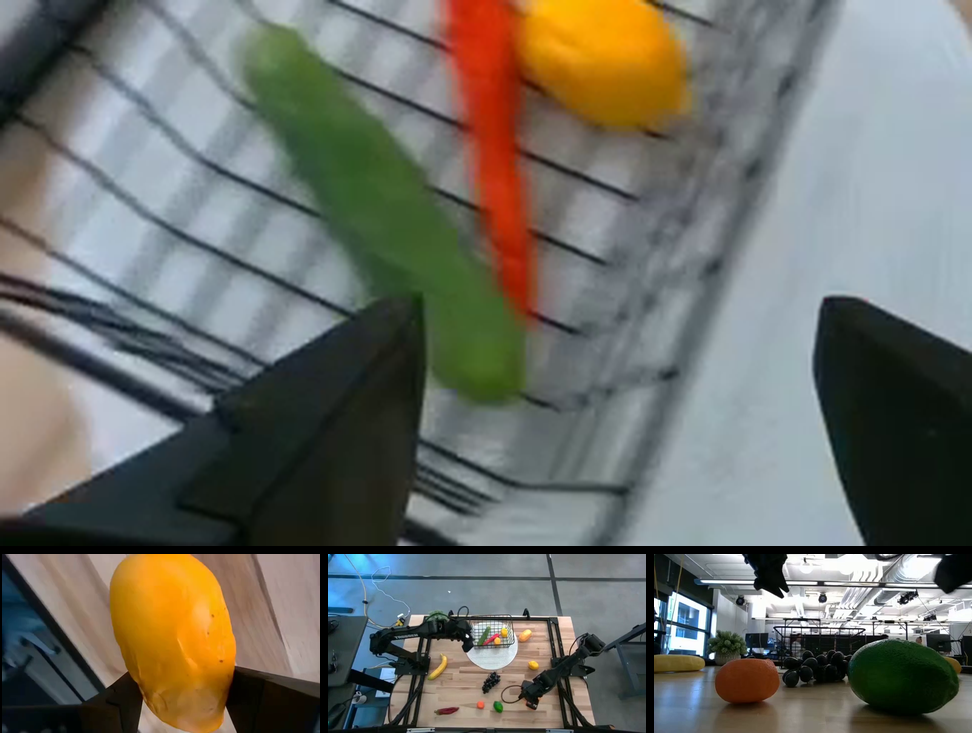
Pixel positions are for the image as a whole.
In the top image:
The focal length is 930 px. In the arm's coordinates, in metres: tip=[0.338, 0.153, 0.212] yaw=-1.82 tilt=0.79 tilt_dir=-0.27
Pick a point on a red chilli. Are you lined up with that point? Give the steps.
Red chilli: pixel (487, 127)
Spot straight below the gripper: (577, 518)
Error right in the image ~ -0.033 m
Error up in the image ~ 0.135 m
Image right, in the arm's axes = (cos(yaw), sin(yaw)) = (cos(-1.82), sin(-1.82)) = (-0.247, -0.969)
Image up, in the arm's axes = (-sin(yaw), cos(yaw)) = (0.969, -0.247)
Move = error right * image right + error up * image up = -0.033 * (-0.247, -0.969) + 0.135 * (0.969, -0.247) = (0.139, -0.001) m
Goal = tip + move = (0.338, 0.153) + (0.139, -0.001) = (0.477, 0.152) m
Length of the move = sqrt(0.139**2 + (-0.001)**2) = 0.139 m
Lined up (within 0.02 m)? 0.139 >= 0.02, so no
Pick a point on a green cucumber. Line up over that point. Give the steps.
Green cucumber: pixel (395, 215)
Spot straight below the gripper: (577, 518)
Error right in the image ~ -0.063 m
Error up in the image ~ 0.094 m
Image right, in the arm's axes = (cos(yaw), sin(yaw)) = (cos(-1.82), sin(-1.82)) = (-0.247, -0.969)
Image up, in the arm's axes = (-sin(yaw), cos(yaw)) = (0.969, -0.247)
Move = error right * image right + error up * image up = -0.063 * (-0.247, -0.969) + 0.094 * (0.969, -0.247) = (0.107, 0.038) m
Goal = tip + move = (0.338, 0.153) + (0.107, 0.038) = (0.445, 0.191) m
Length of the move = sqrt(0.107**2 + 0.038**2) = 0.114 m
Already lined up (within 0.02 m)? 0.114 >= 0.02, so no
